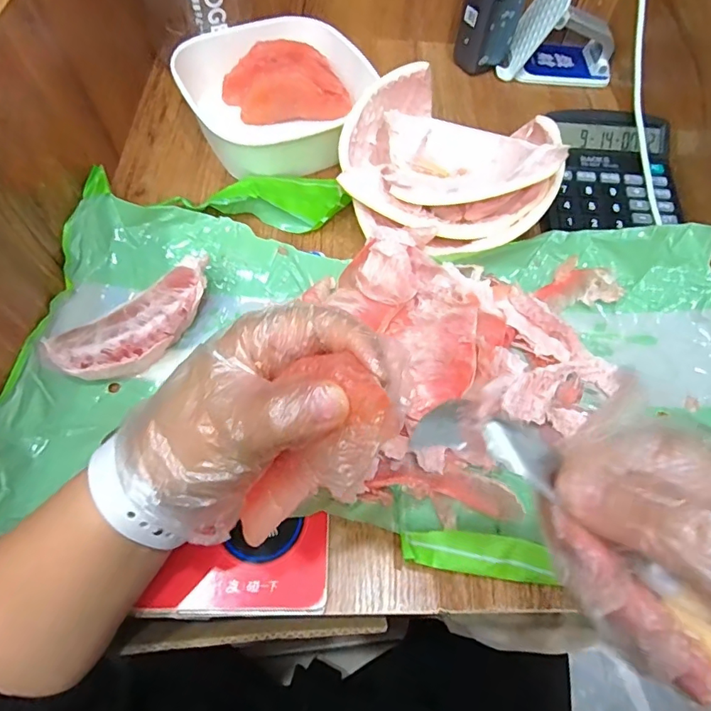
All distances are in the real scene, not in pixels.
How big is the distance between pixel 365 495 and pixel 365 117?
0.975 ft

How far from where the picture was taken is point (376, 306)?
12.72 inches

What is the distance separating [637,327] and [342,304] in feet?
0.752

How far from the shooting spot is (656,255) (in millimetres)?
361

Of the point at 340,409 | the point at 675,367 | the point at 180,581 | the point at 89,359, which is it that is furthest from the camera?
the point at 675,367

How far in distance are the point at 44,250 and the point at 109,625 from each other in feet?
0.786

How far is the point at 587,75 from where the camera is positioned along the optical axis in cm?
53.6

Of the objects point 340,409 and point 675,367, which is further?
point 675,367

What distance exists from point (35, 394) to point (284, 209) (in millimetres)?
223

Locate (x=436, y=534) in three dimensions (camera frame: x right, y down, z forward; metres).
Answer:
(0.046, 0.101, 0.275)

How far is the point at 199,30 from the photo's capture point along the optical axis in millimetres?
453

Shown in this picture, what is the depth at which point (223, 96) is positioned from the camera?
47.3 centimetres

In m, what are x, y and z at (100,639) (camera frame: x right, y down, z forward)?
(-0.117, 0.130, 0.228)

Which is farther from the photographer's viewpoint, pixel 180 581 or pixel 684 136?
pixel 684 136

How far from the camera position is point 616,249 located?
367mm

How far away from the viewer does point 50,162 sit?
13.00 inches

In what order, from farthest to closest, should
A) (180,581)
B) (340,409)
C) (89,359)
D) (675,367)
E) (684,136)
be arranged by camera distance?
(684,136) → (675,367) → (89,359) → (180,581) → (340,409)

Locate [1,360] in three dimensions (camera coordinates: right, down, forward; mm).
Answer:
(-210, 3, 291)

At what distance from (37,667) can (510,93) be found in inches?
23.94

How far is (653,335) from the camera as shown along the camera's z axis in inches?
14.18

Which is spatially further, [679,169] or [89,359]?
[679,169]

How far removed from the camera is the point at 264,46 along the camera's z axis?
1.505 ft

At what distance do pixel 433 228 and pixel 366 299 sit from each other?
0.277 feet
